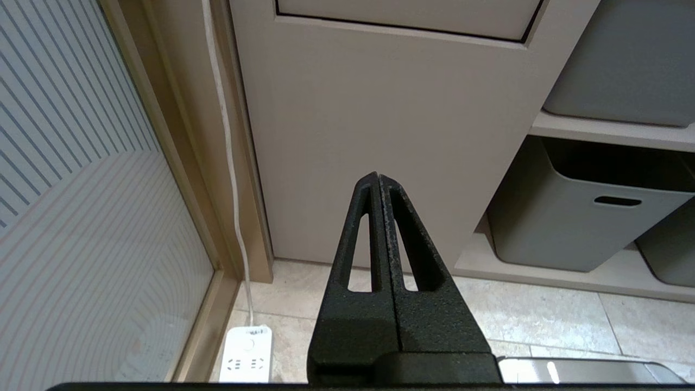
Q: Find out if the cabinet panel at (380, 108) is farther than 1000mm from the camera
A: no
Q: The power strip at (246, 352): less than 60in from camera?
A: yes
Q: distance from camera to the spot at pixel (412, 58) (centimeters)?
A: 44
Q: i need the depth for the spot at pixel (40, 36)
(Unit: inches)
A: 11
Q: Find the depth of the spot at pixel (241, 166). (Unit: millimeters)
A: 578
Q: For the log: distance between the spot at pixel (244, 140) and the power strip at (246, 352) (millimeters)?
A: 419
